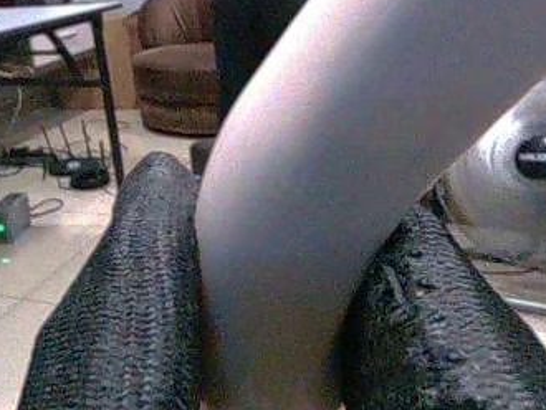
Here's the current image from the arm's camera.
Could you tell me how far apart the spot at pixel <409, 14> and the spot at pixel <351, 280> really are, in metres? 0.028 metres.
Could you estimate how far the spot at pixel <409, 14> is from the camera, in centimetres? 6.3 centimetres.
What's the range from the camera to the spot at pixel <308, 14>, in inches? 2.8 inches.
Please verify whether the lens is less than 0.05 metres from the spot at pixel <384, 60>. No.
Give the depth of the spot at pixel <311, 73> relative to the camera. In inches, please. 2.7 inches.
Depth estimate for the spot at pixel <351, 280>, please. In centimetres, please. 7.4 centimetres.
